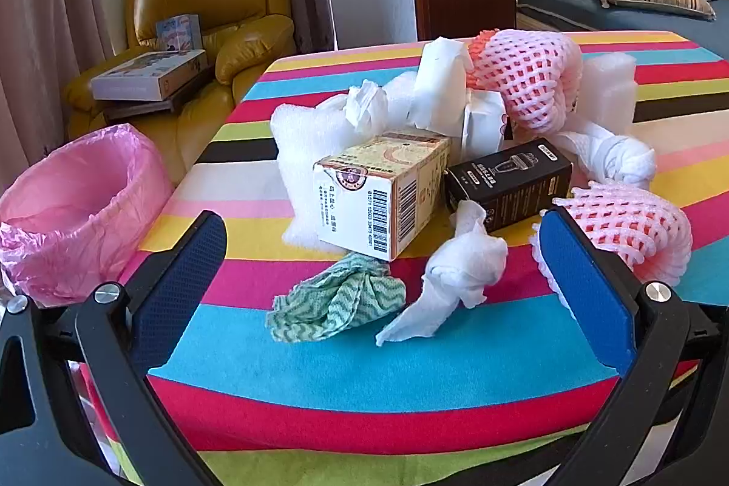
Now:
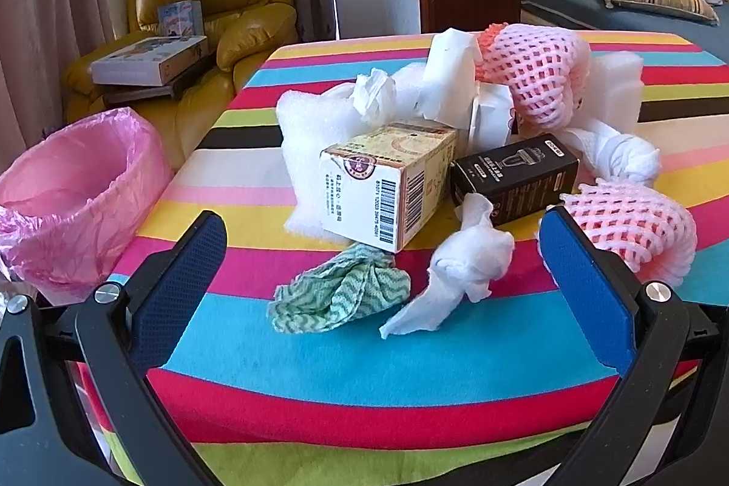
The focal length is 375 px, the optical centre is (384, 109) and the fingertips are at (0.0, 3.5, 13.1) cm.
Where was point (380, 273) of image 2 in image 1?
[375, 282]
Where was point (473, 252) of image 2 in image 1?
[466, 259]
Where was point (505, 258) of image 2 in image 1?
[499, 264]
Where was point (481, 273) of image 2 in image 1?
[475, 279]
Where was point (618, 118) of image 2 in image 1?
[613, 119]
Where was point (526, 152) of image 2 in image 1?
[519, 158]
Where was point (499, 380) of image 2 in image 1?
[497, 383]
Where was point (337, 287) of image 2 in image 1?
[333, 296]
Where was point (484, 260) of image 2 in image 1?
[478, 267]
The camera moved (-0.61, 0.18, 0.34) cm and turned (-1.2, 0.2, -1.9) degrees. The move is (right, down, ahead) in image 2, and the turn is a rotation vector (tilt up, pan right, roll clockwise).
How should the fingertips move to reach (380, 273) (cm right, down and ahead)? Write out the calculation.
Match in image 1: (375, 282)
Lens distortion: small
With the camera's turn undone = (375, 282) rotated by (1.2, -0.2, 1.9) degrees = (368, 272)
Parallax in x = 368 - 380 = -12 px
Pixels from centre = 368 - 384 = -16 px
Depth = (focal length × move right - pixels from centre × move ahead) / parallax = (375 × (-0.61) - (-16) × 0.34) / (-12) = (-228.75 - (-5.44)) / (-12) = -223.31 / (-12) = 18.6 cm
Right of the camera ≈ -0.2 cm
Down from the camera ≈ 8.8 cm
From the fingertips = (right, down, depth) - fingertips = (-0.2, 8.8, 18.6) - (0.0, 3.5, 13.1) = (-0.2, 5.3, 5.5) cm
Between the fingers? no
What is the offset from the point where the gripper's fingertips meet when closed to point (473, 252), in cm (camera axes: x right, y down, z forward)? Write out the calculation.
Match in image 1: (466, 259)
Lens distortion: small
With the camera's turn undone = (466, 259) rotated by (1.2, -0.2, 1.9) degrees = (459, 252)
Parallax in x = 459 - 473 = -14 px
Pixels from centre = 459 - 384 = 75 px
Depth = (focal length × move right - pixels from centre × move ahead) / parallax = (375 × (-0.61) - 75 × 0.34) / (-14) = (-228.75 - 25.5) / (-14) = -254.25 / (-14) = 18.2 cm
Right of the camera ≈ 4.6 cm
Down from the camera ≈ 7.4 cm
From the fingertips = (right, down, depth) - fingertips = (4.6, 7.4, 18.2) - (0.0, 3.5, 13.1) = (4.6, 3.9, 5.1) cm
Between the fingers? no
